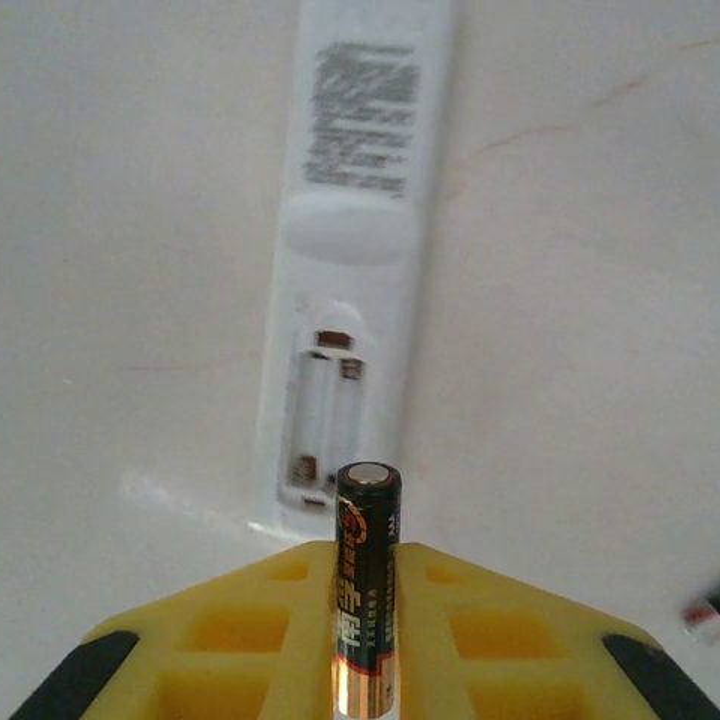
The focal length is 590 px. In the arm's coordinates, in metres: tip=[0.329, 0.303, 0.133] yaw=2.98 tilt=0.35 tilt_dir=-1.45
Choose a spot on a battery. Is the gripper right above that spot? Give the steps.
Battery: pixel (711, 615)
Spot straight below the gripper: (368, 570)
Error right in the picture ~ 0.112 m
Error up in the picture ~ -0.069 m
Picture right, in the arm's axes = (cos(yaw), sin(yaw)) = (cos(2.98), sin(2.98)) = (-0.987, 0.161)
Picture up, in the arm's axes = (-sin(yaw), cos(yaw)) = (-0.161, -0.987)
Move = error right * picture right + error up * picture up = 0.112 * (-0.987, 0.161) + (-0.069) * (-0.161, -0.987) = (-0.099, 0.086) m
New position = tip + move = (0.329, 0.303) + (-0.099, 0.086) = (0.230, 0.389) m
Length of the move = sqrt((-0.099)**2 + 0.086**2) = 0.131 m
Lined up (within 0.02 m)? 0.131 >= 0.02, so no
